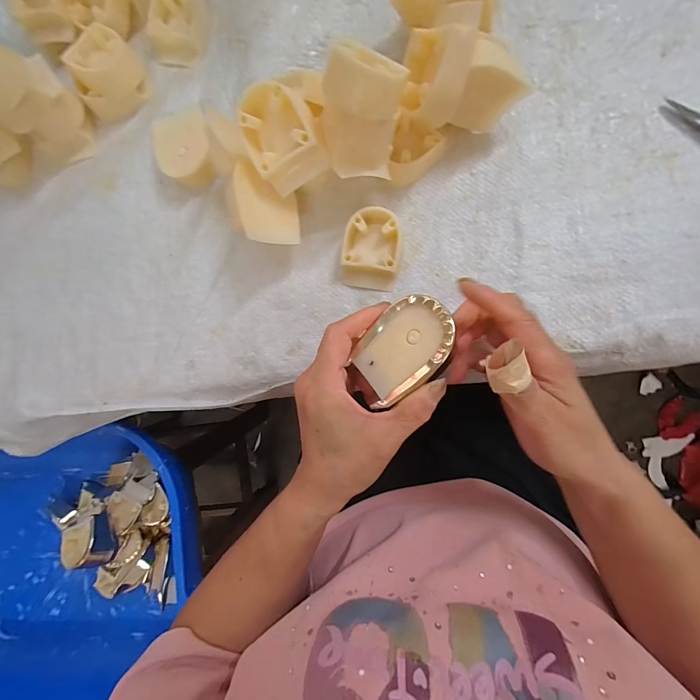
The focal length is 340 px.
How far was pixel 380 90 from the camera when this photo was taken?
199 millimetres

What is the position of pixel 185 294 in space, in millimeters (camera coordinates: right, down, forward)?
(-145, -49, 300)

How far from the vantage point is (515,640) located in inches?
6.99

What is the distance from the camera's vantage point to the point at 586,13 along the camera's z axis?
26.9 cm

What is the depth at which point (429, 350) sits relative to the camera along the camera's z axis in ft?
0.653

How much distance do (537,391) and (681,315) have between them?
16.1 cm

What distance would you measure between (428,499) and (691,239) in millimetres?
284

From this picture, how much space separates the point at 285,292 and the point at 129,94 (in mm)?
239

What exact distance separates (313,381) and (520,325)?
123mm

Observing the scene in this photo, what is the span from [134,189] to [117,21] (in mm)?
154

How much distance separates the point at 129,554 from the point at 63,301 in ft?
1.211

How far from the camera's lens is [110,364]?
1.012ft

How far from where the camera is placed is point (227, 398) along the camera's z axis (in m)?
0.310

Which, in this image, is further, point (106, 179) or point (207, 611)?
point (106, 179)

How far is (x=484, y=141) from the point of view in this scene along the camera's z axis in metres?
0.276

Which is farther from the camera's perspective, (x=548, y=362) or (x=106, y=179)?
(x=106, y=179)

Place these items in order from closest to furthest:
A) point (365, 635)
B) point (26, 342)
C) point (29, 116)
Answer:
point (365, 635) → point (29, 116) → point (26, 342)

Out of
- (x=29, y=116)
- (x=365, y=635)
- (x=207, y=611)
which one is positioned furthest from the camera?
(x=29, y=116)

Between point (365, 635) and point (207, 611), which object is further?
point (207, 611)

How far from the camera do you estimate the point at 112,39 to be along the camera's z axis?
0.972 feet

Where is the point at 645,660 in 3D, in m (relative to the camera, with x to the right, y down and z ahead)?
(0.150, 0.157, 0.172)

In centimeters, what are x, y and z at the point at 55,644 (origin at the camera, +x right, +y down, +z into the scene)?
(-49.5, 49.5, 57.2)

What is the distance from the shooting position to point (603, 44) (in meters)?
0.267
